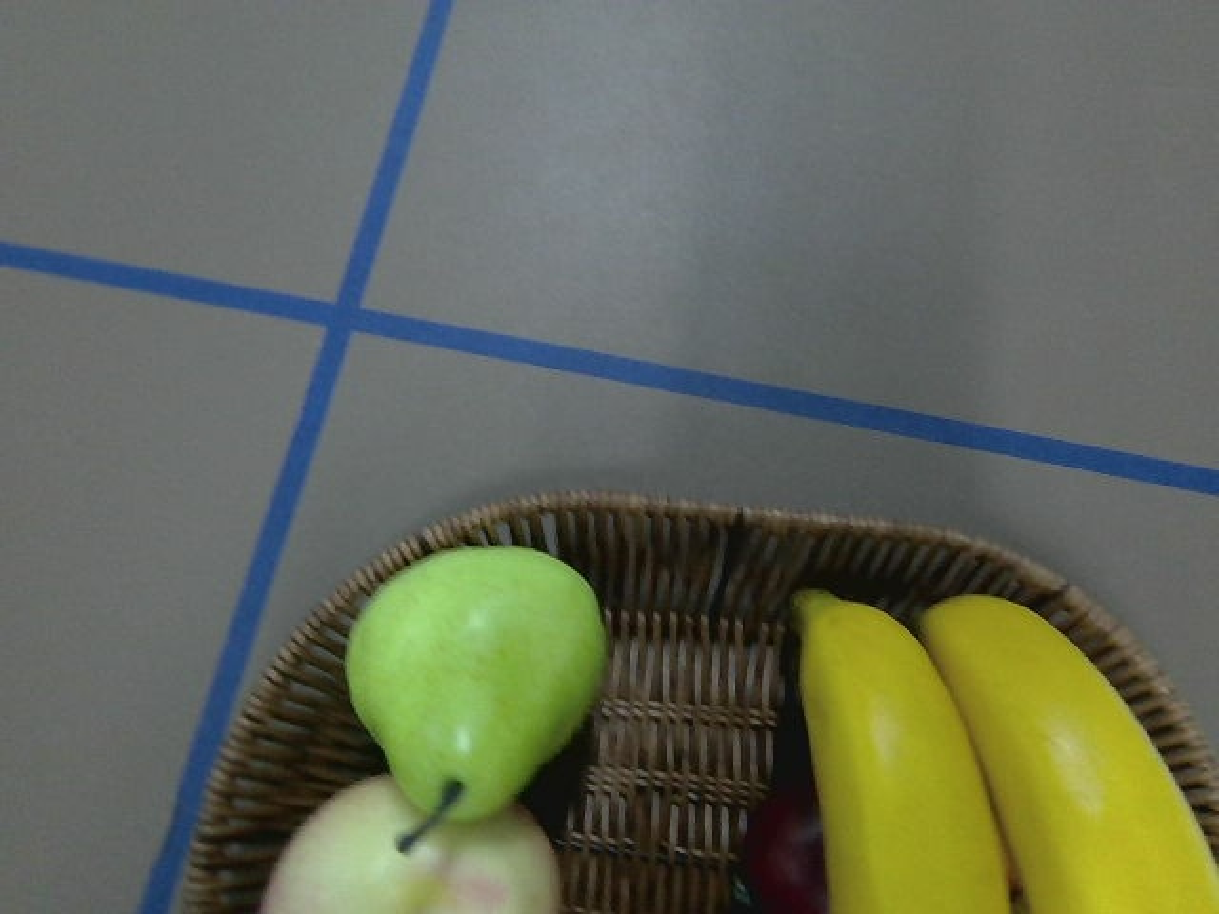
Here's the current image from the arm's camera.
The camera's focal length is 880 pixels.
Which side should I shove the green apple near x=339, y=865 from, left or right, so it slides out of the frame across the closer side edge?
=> right
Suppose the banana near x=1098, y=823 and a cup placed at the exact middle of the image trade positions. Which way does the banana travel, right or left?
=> left
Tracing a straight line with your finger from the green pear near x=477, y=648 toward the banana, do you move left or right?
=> right
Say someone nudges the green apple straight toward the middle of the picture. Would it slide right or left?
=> right
